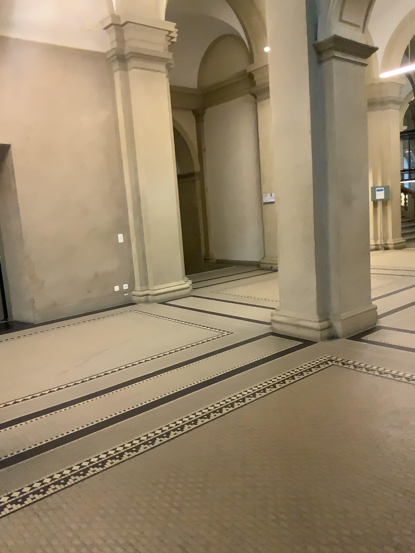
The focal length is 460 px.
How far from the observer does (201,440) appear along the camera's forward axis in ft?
10.2

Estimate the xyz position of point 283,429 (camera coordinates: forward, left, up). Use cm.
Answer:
(316, -53, -110)

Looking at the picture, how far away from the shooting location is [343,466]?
8.75ft

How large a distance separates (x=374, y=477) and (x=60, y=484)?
1.80 metres

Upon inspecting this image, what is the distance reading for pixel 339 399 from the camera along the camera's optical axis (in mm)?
3559

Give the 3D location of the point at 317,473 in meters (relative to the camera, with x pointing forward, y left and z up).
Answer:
(2.62, -0.63, -1.16)

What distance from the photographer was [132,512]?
2400mm

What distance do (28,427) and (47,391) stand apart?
0.74 m

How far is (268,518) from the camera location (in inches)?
89.7

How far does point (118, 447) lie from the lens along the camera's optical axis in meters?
3.10

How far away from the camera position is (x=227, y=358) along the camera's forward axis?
476cm

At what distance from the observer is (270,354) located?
4.75 m

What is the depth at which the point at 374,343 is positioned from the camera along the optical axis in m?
4.73

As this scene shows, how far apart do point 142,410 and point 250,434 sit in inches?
37.9

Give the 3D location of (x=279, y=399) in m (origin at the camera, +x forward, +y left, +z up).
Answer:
(3.66, -0.58, -1.03)

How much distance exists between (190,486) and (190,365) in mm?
2093
